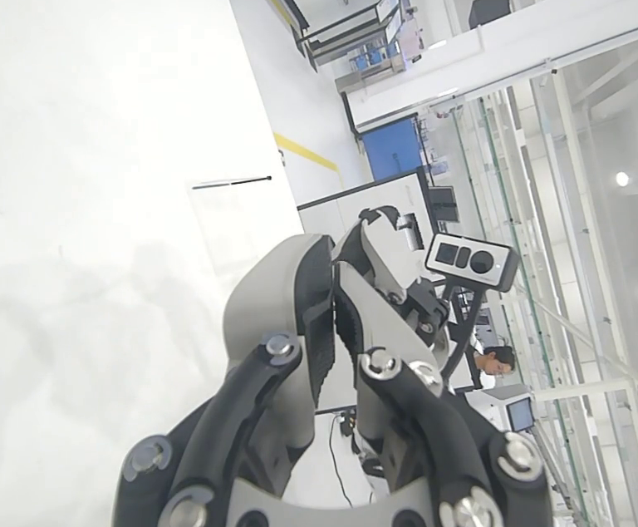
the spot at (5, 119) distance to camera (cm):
20.5
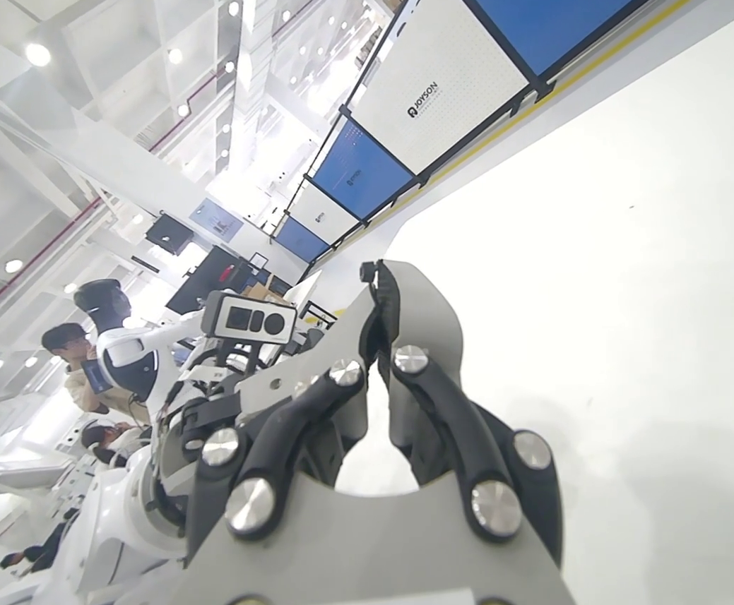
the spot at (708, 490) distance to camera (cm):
14.4
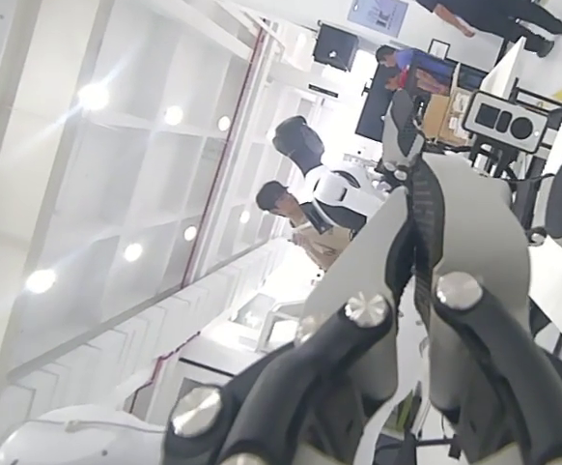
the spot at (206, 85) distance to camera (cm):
562.8
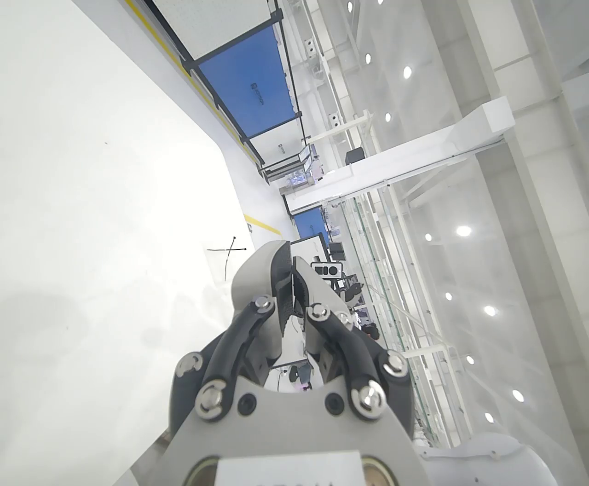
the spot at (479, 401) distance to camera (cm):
377.7
